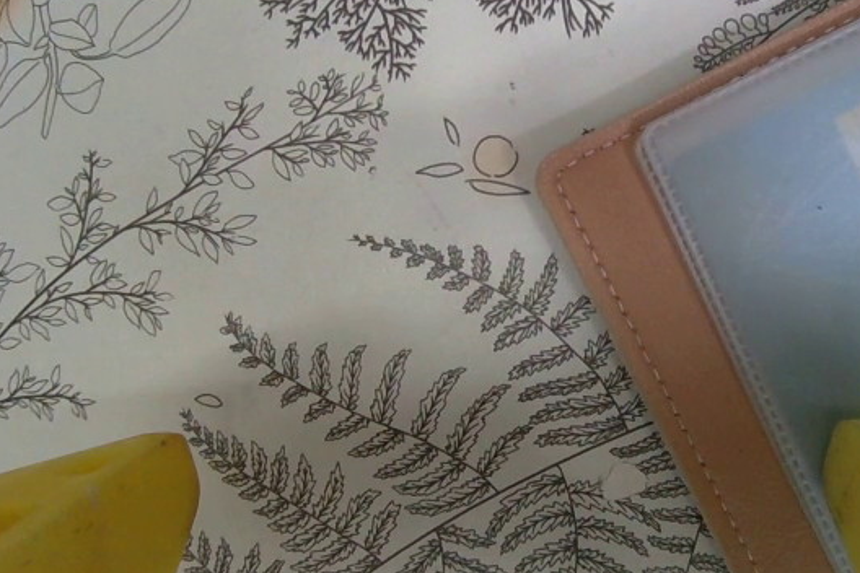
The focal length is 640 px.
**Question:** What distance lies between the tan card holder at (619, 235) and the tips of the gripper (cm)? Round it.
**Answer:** Distance from the fingertips to the tan card holder: 4 centimeters.

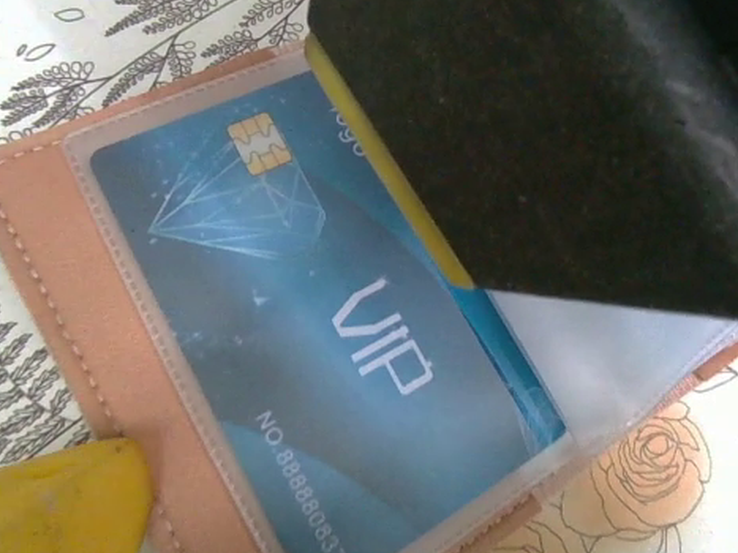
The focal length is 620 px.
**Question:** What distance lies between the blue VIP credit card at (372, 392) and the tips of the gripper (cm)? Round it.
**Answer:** Distance from the fingertips to the blue VIP credit card: 2 centimeters.

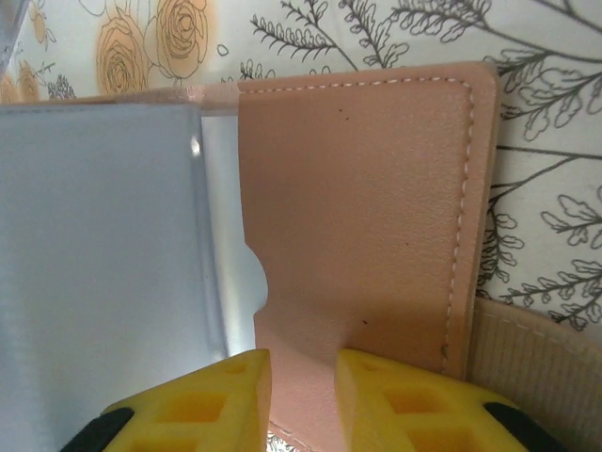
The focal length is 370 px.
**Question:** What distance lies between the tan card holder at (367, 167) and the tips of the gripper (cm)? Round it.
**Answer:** Distance from the fingertips to the tan card holder at (367, 167): 5 centimeters.

